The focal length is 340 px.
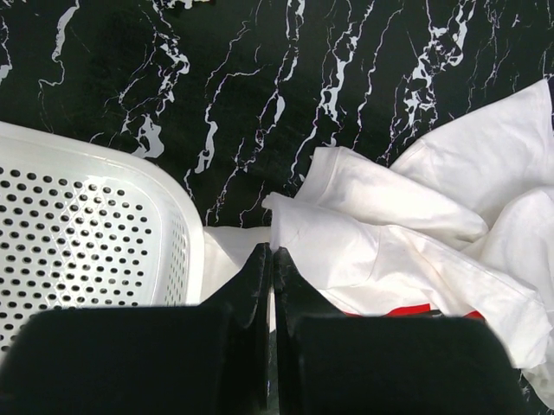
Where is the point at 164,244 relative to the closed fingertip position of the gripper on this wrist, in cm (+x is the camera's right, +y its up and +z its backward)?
(-10.7, -1.3, -17.5)

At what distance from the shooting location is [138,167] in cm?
23.4

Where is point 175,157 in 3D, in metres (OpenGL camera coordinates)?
(-0.098, 0.051, -0.322)

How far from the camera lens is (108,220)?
0.31m

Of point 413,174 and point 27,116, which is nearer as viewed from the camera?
point 27,116

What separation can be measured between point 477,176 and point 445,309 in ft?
0.57

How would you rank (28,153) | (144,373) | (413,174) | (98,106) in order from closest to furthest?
(144,373) < (28,153) < (98,106) < (413,174)

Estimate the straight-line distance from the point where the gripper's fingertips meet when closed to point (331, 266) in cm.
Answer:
16.8

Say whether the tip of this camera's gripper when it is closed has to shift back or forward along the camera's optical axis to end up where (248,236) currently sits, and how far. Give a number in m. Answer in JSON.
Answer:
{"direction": "forward", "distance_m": 0.187}

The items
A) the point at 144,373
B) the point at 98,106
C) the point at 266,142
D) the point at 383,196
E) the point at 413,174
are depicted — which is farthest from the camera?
the point at 413,174

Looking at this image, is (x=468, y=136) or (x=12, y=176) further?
(x=468, y=136)

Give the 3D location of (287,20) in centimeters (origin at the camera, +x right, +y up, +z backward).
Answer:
(0.9, 18.8, -33.1)

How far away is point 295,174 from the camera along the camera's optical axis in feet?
1.18

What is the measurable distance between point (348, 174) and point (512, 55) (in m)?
0.27

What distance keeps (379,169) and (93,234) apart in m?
0.29

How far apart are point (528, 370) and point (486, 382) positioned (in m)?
0.62

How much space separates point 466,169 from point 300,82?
23.8cm

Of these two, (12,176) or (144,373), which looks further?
(12,176)

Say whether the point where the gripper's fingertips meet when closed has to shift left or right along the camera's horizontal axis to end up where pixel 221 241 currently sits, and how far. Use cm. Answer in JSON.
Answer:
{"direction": "left", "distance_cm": 5.2}

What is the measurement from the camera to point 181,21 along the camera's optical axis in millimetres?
304

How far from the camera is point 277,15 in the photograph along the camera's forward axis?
32.7 cm

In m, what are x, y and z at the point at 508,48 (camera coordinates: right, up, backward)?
(0.284, 0.200, -0.412)

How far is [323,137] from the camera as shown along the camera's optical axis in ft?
1.19

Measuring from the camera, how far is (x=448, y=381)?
0.03 metres

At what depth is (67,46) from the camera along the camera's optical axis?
0.926 ft

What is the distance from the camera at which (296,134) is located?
353 mm

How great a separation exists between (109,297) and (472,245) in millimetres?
404
